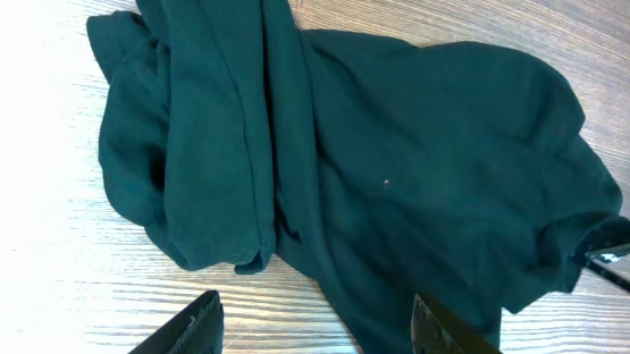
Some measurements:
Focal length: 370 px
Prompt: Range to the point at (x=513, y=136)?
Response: 29.8 centimetres

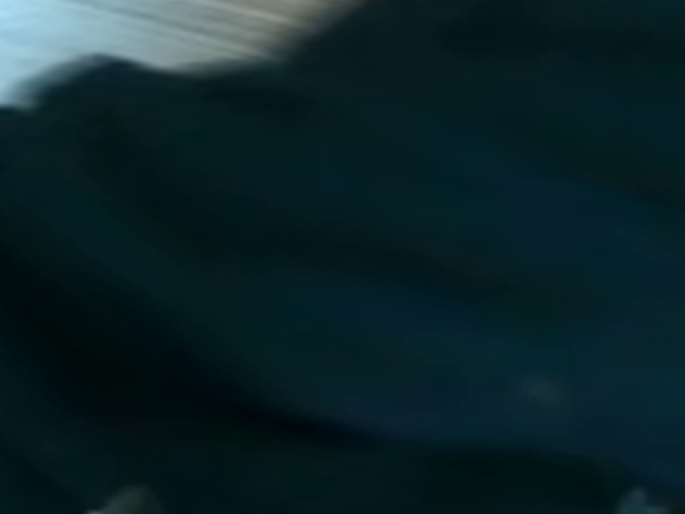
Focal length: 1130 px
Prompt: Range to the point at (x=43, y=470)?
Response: 29.0 centimetres

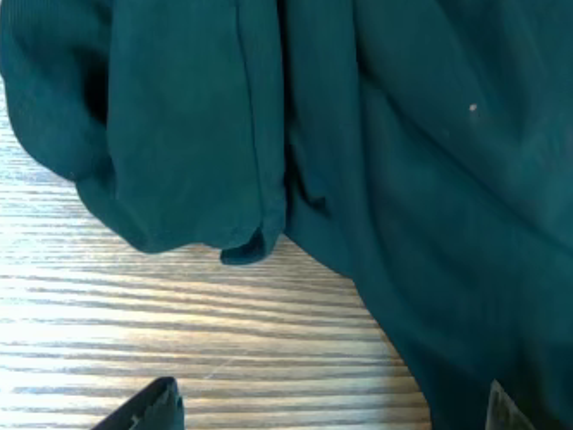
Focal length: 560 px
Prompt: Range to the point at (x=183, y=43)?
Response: 18.2 centimetres

